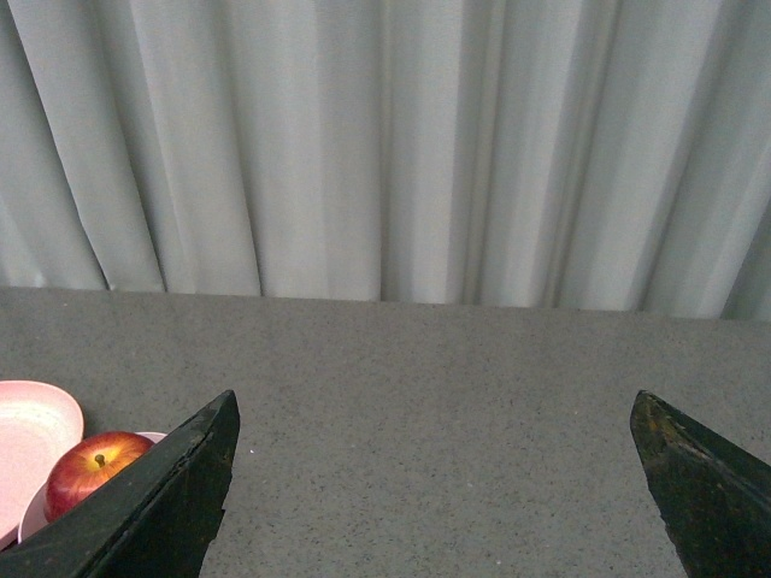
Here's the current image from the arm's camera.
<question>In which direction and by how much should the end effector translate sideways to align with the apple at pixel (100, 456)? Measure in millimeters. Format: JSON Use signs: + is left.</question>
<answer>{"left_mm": 204}</answer>
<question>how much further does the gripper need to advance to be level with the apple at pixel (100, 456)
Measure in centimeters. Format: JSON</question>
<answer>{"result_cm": 14.9}</answer>
